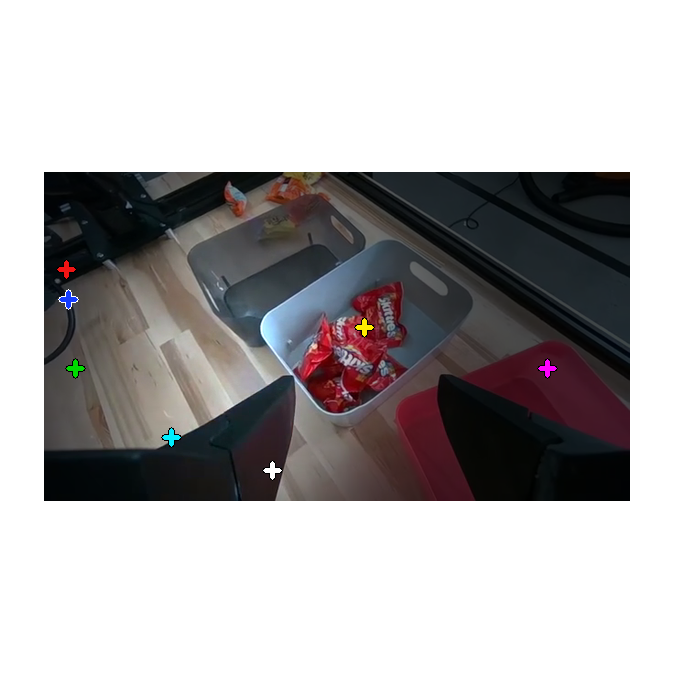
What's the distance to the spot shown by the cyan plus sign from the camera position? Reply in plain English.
It's about 33.6 centimetres away.
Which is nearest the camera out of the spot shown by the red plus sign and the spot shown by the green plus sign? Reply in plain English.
Closer: the spot shown by the green plus sign
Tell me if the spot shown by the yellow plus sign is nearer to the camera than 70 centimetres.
yes
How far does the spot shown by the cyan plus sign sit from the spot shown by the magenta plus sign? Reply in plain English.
Around 41.7 centimetres.
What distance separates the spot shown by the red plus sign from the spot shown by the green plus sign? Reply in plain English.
18.7 centimetres
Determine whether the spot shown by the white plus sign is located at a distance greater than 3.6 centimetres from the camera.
yes
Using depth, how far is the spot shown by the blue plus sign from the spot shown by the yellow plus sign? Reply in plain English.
Around 45.3 centimetres, point to point.
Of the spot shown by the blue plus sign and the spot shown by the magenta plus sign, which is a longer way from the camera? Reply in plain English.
The spot shown by the blue plus sign, it's more distant.
